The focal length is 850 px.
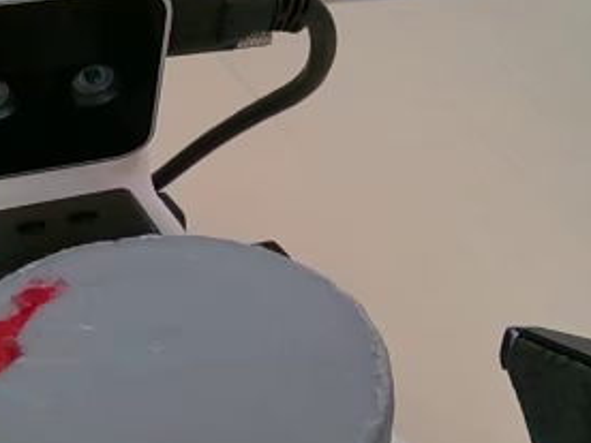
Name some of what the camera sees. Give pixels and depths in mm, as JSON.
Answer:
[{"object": "lid", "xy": [153, 405], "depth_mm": 79}]

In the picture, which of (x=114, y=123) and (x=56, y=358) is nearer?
(x=56, y=358)

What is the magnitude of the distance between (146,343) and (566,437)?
0.149ft

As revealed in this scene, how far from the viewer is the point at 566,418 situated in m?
0.09

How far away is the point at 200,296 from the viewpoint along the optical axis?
95mm

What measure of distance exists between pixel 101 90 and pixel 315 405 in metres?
0.09

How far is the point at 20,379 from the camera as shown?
82 millimetres

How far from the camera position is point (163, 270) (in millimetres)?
100

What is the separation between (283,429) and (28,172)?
0.10 meters

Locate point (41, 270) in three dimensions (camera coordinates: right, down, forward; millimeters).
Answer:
(-31, 6, 99)

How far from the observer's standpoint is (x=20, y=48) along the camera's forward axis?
5.27 inches

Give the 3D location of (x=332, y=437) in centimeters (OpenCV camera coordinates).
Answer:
(0.3, 2.0, 7.7)

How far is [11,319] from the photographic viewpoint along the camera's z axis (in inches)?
3.56

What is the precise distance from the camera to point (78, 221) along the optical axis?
0.16 m

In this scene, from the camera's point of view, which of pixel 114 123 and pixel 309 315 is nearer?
pixel 309 315

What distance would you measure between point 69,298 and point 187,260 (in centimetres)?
1.5

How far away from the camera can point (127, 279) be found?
9.8 cm
